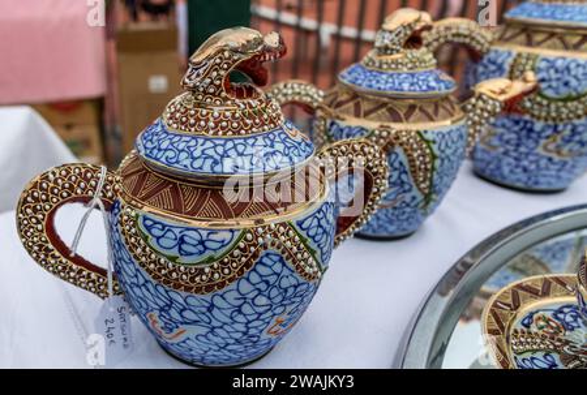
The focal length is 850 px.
### is the teapot lid at (226, 115) closer than 92 cm to the camera
Return a boolean.
True

### From where this photo was taken, how far away is the spot at pixel (225, 44)? Answer in cm. Number only.
38.0

### If you measured straight from the teapot handle at (45, 222) to the teapot lid at (226, 115) with a ruler, what would you get? Answer in cm. Number only.
9.8

### Tell me the distance from the viewpoint to the spot at pixel (376, 81). Answer in cm. Number only.
51.0

### How much distance lies between the spot at pixel (198, 312) and the paper price tag at (115, 330), point to point? Answer in cm. Number only.
5.3

### How far off is the spot at pixel (249, 307) from the spot at pixel (376, 81)? Answer in cm. Number only.
18.4

### depth from camera for the teapot handle at (45, 222)
Answer in cm. Number only.
39.3

### Could you estimate how far the paper price tag at (115, 330) is from the camera? Answer in cm. Number only.
41.6

